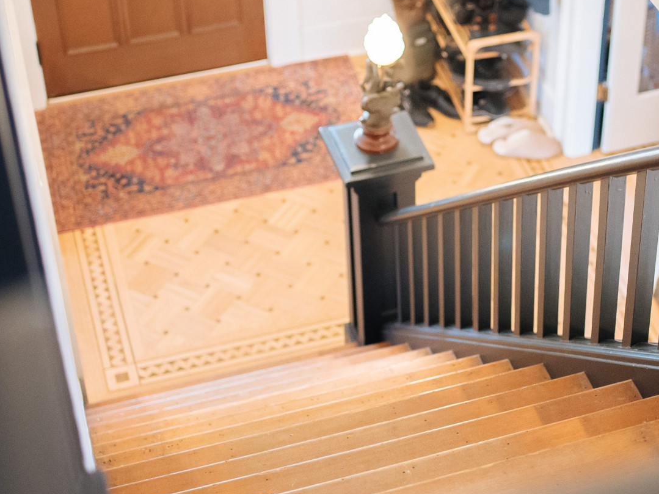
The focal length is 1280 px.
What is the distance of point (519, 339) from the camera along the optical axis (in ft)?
11.7

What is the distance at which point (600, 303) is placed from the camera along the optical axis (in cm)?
314

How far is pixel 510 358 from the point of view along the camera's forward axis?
363cm

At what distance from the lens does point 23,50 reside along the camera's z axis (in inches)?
243

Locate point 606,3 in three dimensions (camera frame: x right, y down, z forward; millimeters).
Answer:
(1181, -1037, 5342)

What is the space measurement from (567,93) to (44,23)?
2.50m

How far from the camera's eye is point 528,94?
607cm

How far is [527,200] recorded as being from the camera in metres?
3.80

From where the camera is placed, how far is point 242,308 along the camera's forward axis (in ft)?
17.0

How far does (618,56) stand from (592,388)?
105 inches

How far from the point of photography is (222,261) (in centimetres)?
539

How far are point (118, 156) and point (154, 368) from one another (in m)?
1.39

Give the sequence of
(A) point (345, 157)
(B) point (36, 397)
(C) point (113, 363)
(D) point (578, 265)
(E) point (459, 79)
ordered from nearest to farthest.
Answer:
(B) point (36, 397) < (D) point (578, 265) < (A) point (345, 157) < (C) point (113, 363) < (E) point (459, 79)

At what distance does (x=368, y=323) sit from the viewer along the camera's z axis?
14.6ft

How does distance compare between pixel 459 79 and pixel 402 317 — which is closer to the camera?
pixel 402 317

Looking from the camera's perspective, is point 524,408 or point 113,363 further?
point 113,363

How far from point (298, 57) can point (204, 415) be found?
10.3ft

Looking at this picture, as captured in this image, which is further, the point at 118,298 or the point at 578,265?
the point at 118,298

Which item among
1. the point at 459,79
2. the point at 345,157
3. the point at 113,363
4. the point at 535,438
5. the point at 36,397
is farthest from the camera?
the point at 459,79

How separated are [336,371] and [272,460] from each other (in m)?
1.10

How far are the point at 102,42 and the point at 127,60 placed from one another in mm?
152

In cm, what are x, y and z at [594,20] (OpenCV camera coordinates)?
(113, -97, 536)

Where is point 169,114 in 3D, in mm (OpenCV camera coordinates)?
(-765, -640, 6223)
